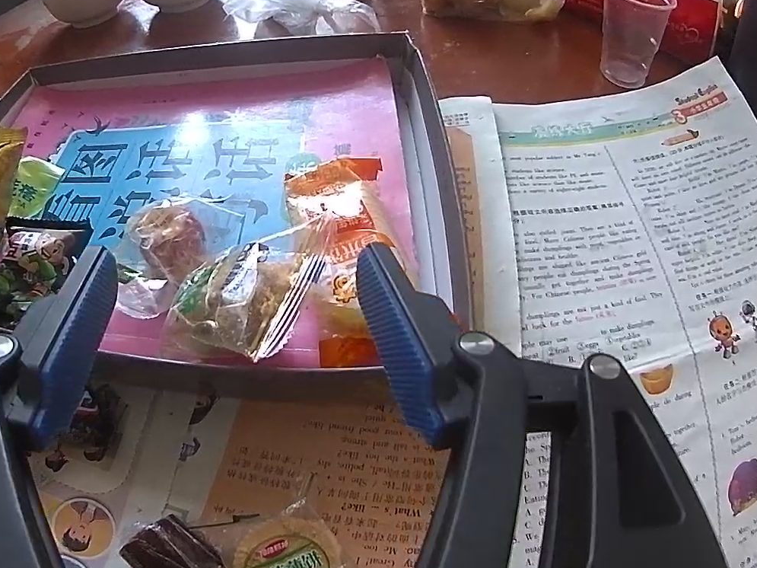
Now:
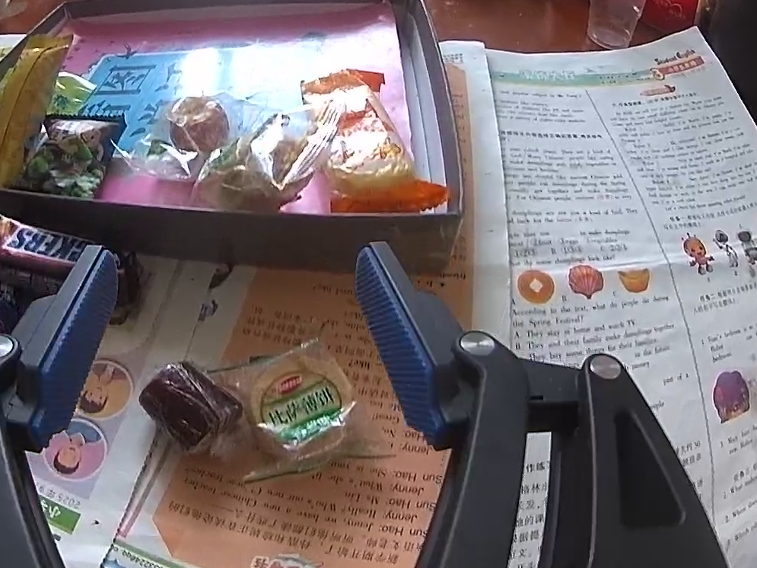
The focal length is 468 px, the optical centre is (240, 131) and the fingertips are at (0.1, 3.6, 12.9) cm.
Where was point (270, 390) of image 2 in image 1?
[254, 554]
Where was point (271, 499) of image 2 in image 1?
out of view
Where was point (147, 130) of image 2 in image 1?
[118, 234]
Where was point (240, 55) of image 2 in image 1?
[219, 129]
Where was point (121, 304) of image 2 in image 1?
[96, 440]
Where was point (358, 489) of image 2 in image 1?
out of view
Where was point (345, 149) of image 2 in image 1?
[336, 275]
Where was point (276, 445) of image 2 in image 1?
out of view
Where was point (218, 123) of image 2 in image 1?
[191, 237]
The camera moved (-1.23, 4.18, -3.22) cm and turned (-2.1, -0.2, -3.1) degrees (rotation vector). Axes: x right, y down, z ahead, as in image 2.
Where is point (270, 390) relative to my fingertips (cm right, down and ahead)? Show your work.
In image 1: (254, 554)
Lens distortion: too large to triangulate
Depth by eye: about 13.7 cm
Right of the camera: about 1.0 cm
Down from the camera: about 8.5 cm
Offset = (right, down, depth) - fingertips = (1.0, 8.5, 13.7) - (0.1, 3.6, 12.9) = (0.9, 4.9, 0.8) cm
Would closing now pinch that exact spot? no
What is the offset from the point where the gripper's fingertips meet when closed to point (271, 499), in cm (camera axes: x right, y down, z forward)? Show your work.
In image 1: out of view, so can't triangulate
Depth by eye: about 12.3 cm
Right of the camera: about 1.1 cm
Down from the camera: about 12.5 cm
Offset = (right, down, depth) - fingertips = (1.1, 12.5, 12.3) - (0.1, 3.6, 12.9) = (1.0, 8.9, -0.6) cm
Would closing now pinch that exact spot? no
